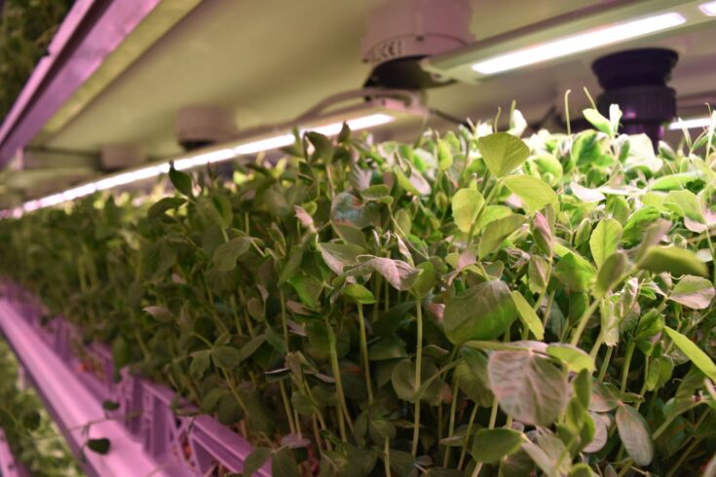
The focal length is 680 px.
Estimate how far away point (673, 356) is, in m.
0.334
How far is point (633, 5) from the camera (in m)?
0.455
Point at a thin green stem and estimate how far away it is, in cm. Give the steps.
Pixel: (417, 377)
Edges: (415, 455), (419, 299)
Span in the image = √((419 − 415)² + (455 − 299)²) = 156 px
True span ≈ 7.5 cm
Distance from the camera = focal length × true span / span in the image = 680 × 7.5 / 156 = 32.7 cm
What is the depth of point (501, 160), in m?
0.294
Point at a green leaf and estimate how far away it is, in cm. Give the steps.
Pixel: (528, 386)
Edges: (490, 356), (561, 413)
Span in the image = √((561 − 490)² + (413 − 356)²) = 91 px
True span ≈ 3.3 cm
Distance from the camera = focal length × true span / span in the image = 680 × 3.3 / 91 = 24.7 cm
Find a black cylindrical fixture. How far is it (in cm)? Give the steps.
Pixel: (638, 89)
Edges: (624, 52), (658, 143)
Span in the image = √((658 − 624)² + (143 − 52)²) = 97 px
True span ≈ 8.0 cm
Distance from the camera = focal length × true span / span in the image = 680 × 8.0 / 97 = 56.1 cm
